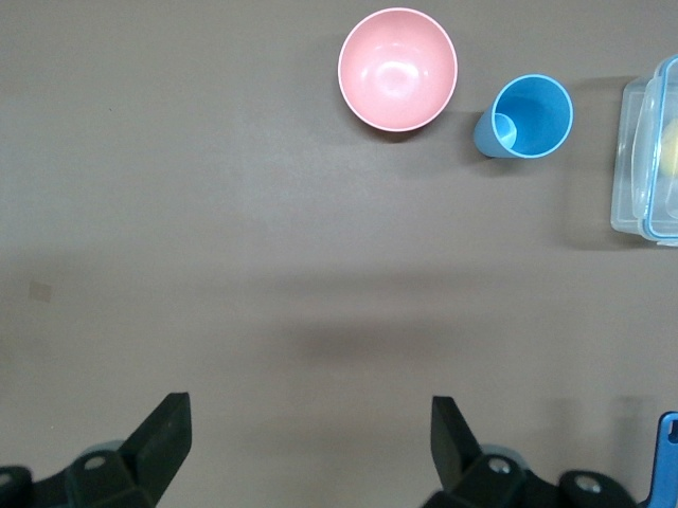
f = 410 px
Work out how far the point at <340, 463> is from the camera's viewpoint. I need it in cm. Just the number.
57.4
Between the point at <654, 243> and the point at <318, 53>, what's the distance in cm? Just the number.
50.3
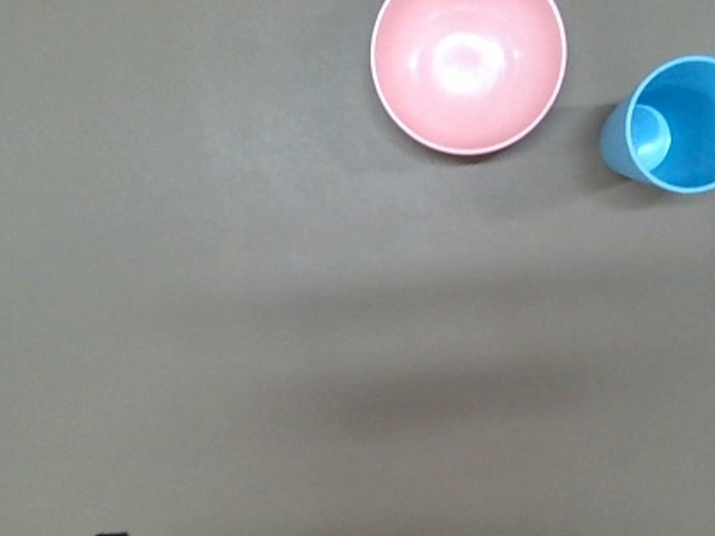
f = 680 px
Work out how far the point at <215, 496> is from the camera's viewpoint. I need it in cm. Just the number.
57.4
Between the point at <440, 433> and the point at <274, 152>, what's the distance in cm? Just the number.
26.4
